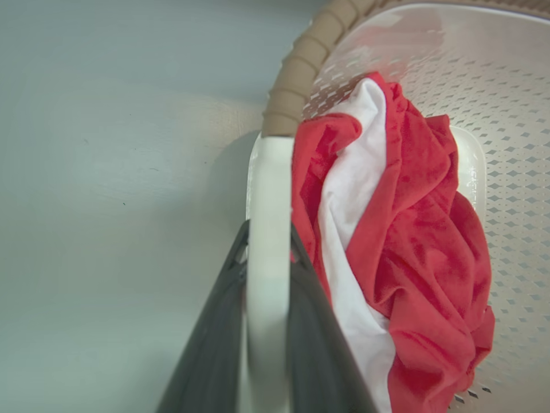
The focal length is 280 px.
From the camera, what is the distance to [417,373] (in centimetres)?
15.0

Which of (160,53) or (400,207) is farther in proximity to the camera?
(160,53)

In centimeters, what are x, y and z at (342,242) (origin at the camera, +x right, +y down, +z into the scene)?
(3.4, 1.8, 14.4)

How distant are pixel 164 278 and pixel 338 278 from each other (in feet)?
0.458

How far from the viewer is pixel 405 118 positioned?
0.173m

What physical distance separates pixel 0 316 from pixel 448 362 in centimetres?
28.9

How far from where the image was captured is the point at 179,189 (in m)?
0.218

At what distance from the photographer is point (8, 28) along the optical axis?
7.13 inches

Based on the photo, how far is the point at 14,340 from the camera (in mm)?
181

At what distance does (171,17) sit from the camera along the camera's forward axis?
21.5 centimetres

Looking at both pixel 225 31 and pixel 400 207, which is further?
pixel 225 31

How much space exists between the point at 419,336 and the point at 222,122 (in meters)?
0.198

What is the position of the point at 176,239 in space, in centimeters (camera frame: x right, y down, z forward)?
(-7.7, 2.6, 21.6)

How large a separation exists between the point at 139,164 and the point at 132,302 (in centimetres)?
10.4

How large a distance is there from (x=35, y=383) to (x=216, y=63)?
27.7 centimetres

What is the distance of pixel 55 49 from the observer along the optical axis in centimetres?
19.1

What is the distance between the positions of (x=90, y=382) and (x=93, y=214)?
127 millimetres

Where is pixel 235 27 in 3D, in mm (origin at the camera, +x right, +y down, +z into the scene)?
(-32, -144, 229)

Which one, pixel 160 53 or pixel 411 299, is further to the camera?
pixel 160 53

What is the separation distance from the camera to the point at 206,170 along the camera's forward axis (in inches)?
8.85

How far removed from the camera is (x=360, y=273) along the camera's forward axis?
0.143m
